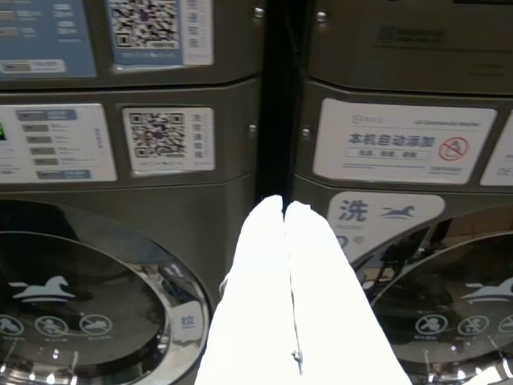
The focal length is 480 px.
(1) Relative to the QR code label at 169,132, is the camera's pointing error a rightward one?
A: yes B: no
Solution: A: yes
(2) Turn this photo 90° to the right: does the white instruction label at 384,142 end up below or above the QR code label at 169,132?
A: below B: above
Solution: A: below
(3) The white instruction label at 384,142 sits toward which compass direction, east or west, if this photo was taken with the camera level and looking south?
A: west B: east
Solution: A: west
